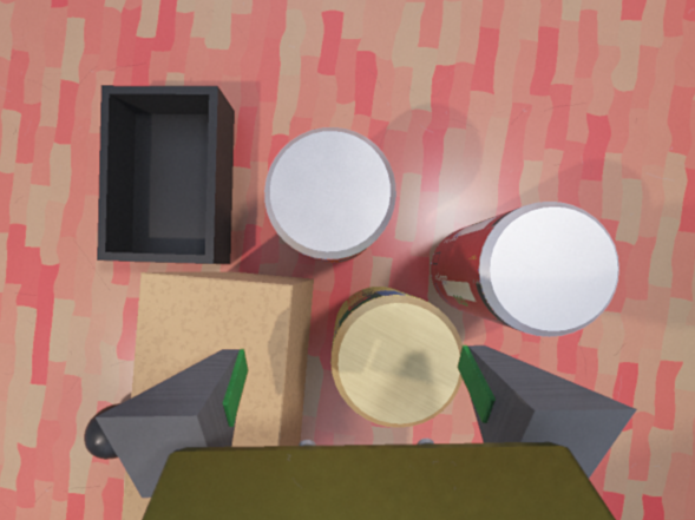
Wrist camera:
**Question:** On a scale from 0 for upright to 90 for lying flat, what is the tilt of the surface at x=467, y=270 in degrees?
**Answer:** 0

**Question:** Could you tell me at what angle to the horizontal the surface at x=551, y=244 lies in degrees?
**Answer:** 0

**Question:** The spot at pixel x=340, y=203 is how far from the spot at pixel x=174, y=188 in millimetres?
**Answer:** 183

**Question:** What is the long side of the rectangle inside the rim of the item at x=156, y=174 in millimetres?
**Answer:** 124

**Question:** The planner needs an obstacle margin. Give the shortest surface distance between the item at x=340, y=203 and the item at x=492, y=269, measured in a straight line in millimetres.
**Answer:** 53

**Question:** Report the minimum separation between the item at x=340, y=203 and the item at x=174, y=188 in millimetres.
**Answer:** 55

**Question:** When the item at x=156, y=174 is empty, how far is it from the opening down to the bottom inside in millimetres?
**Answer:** 33

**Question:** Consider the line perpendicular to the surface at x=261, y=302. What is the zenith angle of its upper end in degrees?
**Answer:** 0

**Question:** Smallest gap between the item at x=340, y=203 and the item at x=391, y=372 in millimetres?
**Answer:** 27

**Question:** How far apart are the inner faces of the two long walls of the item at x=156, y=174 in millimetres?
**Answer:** 80

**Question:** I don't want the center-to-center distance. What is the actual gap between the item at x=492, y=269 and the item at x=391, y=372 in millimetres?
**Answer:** 22

